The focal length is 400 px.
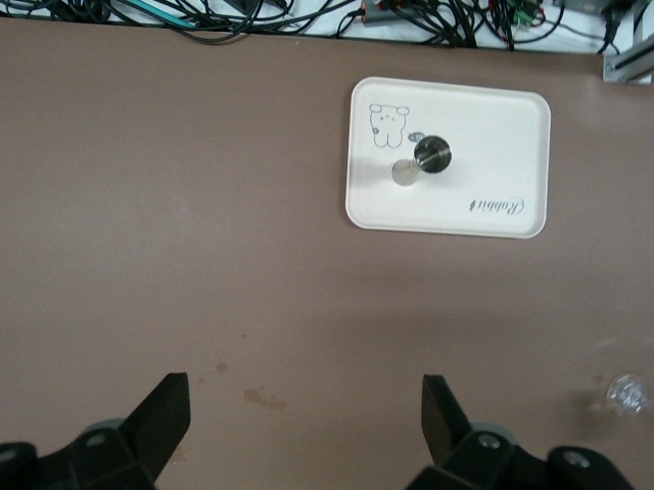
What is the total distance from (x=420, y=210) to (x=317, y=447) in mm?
381

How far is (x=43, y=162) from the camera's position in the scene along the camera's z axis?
0.54 metres

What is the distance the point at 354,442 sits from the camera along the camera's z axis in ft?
1.91

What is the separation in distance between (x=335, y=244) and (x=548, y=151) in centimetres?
35.9

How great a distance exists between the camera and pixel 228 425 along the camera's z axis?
1.857 ft

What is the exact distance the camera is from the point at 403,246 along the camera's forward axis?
1.932ft

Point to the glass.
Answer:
[625, 391]

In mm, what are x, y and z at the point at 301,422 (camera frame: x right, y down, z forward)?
(-41, 252, 576)

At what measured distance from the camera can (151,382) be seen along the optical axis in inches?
21.87

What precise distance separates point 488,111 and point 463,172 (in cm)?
10.1

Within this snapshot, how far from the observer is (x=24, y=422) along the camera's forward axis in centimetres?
54.0

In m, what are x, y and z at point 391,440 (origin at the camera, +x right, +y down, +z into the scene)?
(0.092, 0.286, 0.589)

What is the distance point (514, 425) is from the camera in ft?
1.99

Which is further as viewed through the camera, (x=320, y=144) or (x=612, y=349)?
(x=612, y=349)

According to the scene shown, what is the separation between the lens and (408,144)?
587 millimetres

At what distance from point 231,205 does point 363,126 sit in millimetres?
224
